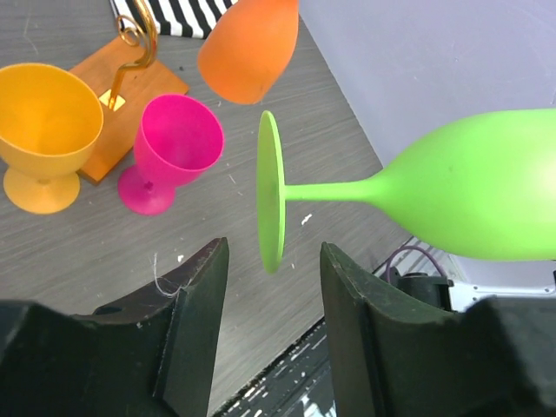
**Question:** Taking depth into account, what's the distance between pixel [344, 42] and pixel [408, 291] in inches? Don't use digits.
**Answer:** Twenty-three inches

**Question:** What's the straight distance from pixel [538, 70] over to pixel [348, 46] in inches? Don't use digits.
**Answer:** Fifteen inches

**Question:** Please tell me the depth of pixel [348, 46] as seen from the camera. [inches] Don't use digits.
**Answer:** Thirty-one inches

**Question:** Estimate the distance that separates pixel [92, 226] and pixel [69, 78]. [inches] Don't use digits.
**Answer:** Seven inches

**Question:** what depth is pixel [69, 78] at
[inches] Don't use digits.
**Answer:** Eleven inches

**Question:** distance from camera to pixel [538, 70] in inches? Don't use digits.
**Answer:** Twenty-two inches

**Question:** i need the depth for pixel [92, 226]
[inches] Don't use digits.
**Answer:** Sixteen inches

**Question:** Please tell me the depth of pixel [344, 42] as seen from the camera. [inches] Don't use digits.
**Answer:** Thirty-one inches

